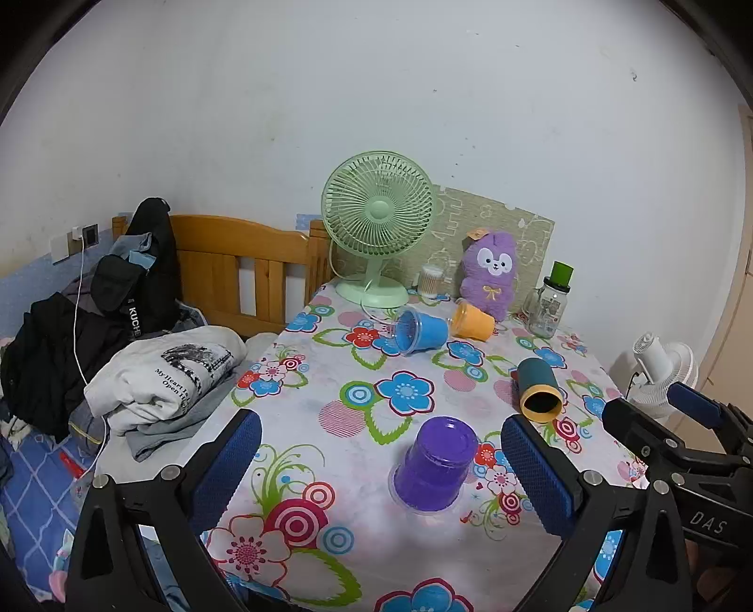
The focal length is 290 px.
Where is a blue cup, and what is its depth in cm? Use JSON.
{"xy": [420, 331], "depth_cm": 45.0}
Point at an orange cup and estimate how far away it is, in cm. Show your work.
Position in the image: (472, 320)
Edge pixels: (467, 339), (479, 308)
Size in the image = sqrt((479 - 467)^2 + (339 - 308)^2) = 33 px
Real size ≈ 6.4 cm
Distance = focal length * real size / size in the image = 290 * 6.4 / 33 = 56.2 cm
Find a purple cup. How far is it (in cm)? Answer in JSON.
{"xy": [436, 464], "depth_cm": 20.8}
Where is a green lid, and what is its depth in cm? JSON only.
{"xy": [561, 274], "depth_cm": 57.4}
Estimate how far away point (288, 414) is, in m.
0.323
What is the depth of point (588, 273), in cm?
68.3
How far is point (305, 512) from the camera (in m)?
0.217
